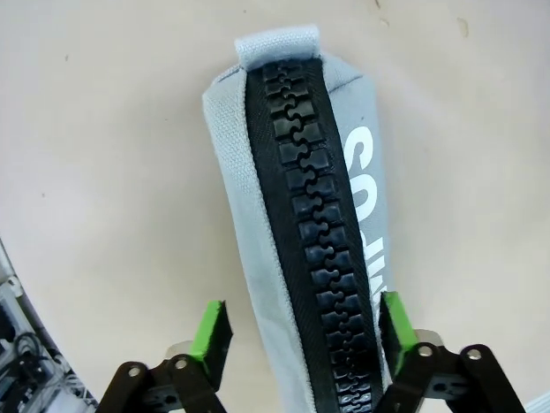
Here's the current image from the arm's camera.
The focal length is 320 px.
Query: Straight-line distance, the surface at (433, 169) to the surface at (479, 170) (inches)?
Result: 1.4
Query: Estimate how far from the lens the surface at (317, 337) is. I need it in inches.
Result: 4.2
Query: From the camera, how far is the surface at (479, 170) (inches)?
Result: 7.0
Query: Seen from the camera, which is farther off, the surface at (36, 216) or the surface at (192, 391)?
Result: surface at (36, 216)
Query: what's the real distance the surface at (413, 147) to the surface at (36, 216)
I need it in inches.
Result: 10.5
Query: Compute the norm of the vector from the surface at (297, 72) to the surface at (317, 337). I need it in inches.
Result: 3.6
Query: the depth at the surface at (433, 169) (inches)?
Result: 7.0
